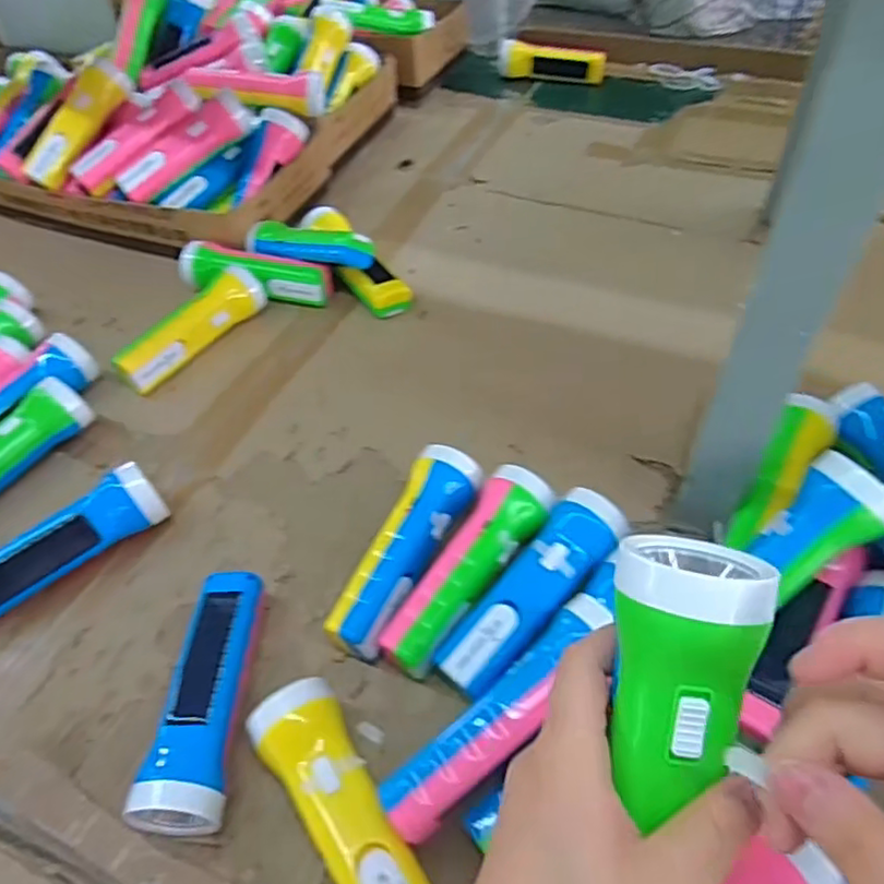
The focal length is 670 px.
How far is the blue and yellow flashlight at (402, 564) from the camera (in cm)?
50.1
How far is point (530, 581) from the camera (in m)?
0.45
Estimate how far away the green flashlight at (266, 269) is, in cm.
73.5
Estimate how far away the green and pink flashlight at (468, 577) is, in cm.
48.6
